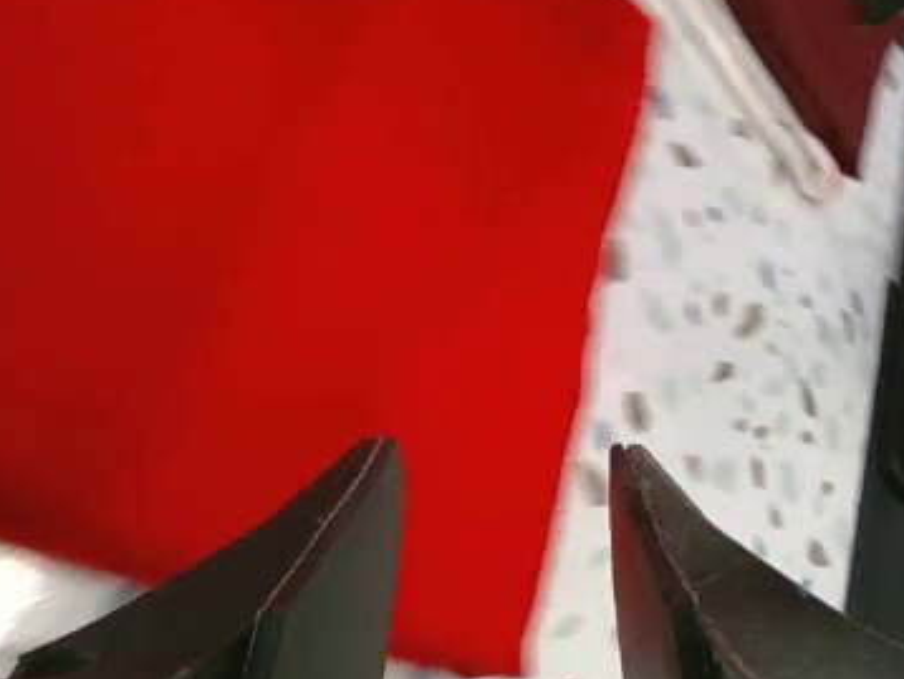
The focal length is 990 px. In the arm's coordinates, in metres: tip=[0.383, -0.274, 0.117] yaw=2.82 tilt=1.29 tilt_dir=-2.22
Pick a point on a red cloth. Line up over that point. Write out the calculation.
Red cloth: pixel (195, 172)
Where the gripper would land: (164, 501)
Error right in the image ≈ -0.002 m
Error up in the image ≈ 0.077 m
Image right, in the arm's axes = (cos(yaw), sin(yaw)) = (cos(2.82), sin(2.82)) = (-0.949, 0.316)
Image up, in the arm's axes = (-sin(yaw), cos(yaw)) = (-0.316, -0.949)
Move = error right * image right + error up * image up = -0.002 * (-0.949, 0.316) + 0.077 * (-0.316, -0.949) = (-0.022, -0.074) m
New position = tip + move = (0.383, -0.274) + (-0.022, -0.074) = (0.361, -0.348) m
Length of the move = sqrt((-0.022)^2 + (-0.074)^2) = 0.077 m
Lined up to begin with (within 0.02 m)? 0.077 >= 0.02, so no
